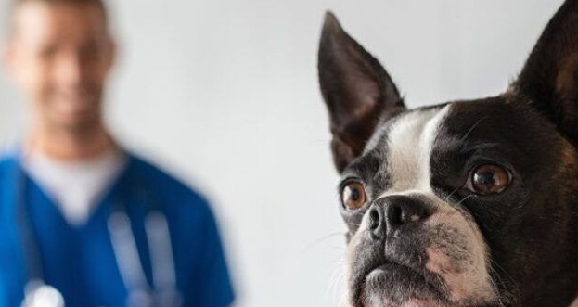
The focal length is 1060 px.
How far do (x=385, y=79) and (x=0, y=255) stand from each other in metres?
1.24

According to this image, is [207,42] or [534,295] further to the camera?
[207,42]

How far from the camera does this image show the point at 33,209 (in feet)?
5.53

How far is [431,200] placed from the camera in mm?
493

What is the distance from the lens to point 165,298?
64.7 inches

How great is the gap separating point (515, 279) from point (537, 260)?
18 millimetres

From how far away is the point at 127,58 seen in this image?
226 centimetres

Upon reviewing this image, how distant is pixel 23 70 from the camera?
1.80 meters

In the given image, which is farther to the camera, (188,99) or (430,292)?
(188,99)

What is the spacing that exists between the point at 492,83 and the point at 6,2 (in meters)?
2.15

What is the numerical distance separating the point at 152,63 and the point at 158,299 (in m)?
0.69

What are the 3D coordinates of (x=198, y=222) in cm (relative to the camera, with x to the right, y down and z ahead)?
(-14, 11, 166)

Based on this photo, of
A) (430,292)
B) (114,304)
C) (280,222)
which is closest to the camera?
(430,292)

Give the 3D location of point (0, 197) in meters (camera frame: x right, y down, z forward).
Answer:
(-0.46, 0.07, 1.71)

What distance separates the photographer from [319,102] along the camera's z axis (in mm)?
590

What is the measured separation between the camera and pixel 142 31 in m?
2.21

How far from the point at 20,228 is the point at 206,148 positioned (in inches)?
12.5

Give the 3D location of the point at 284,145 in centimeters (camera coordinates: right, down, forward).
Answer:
(0, -1, 78)

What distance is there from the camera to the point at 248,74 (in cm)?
110

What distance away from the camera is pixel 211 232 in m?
1.66

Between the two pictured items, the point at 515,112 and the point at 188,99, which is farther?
the point at 188,99

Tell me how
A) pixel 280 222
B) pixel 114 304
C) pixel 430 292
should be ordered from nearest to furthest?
pixel 430 292
pixel 280 222
pixel 114 304

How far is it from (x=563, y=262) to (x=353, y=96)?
0.44 ft
